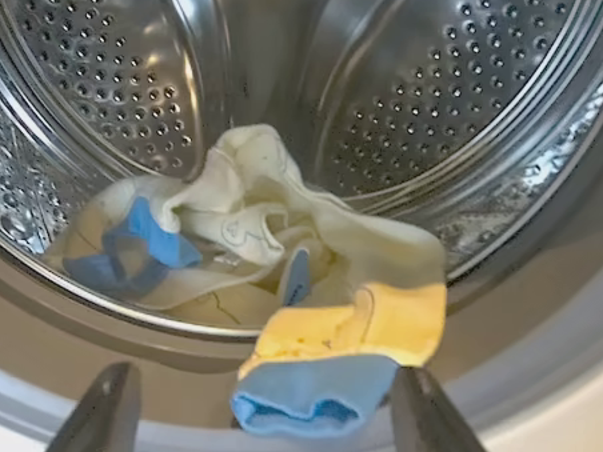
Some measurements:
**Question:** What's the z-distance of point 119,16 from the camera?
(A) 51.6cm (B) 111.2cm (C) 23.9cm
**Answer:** (A) 51.6cm

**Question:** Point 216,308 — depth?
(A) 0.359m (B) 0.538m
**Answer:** (A) 0.359m

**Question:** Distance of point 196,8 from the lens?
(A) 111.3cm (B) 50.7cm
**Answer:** (B) 50.7cm

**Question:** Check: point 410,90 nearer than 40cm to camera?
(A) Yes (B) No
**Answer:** (B) No

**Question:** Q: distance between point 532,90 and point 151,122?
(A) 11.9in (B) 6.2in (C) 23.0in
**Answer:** (A) 11.9in

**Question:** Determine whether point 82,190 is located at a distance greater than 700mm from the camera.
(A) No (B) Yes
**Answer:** (A) No

